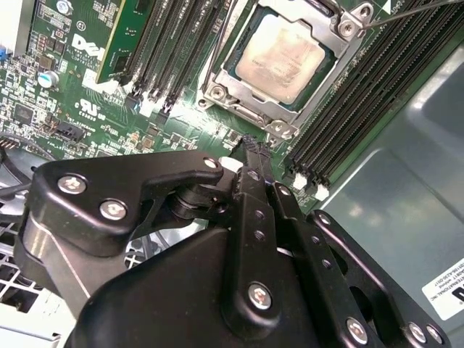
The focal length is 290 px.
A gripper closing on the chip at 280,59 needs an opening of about 4.3 centimetres.
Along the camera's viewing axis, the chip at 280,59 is 16.9 centimetres out.
